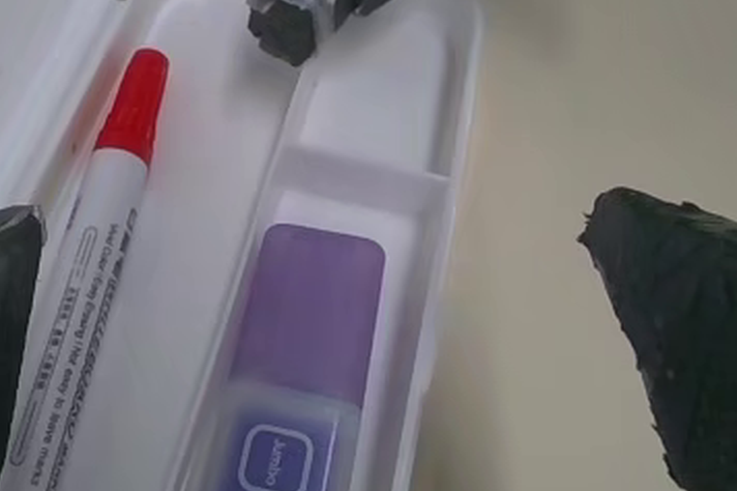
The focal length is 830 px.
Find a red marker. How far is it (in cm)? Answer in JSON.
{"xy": [75, 311], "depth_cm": 16.9}
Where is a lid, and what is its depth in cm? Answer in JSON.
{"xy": [313, 293], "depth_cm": 16.4}
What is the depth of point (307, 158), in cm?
18.9
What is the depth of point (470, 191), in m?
0.197
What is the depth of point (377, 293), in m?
0.167
